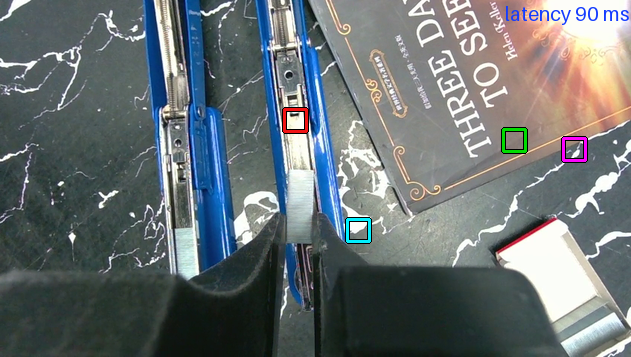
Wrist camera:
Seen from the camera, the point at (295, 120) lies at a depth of 6 in.
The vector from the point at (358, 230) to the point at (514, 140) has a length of 4 in.
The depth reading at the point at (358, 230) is 7 in.
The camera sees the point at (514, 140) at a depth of 7 in.
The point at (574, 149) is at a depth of 7 in.
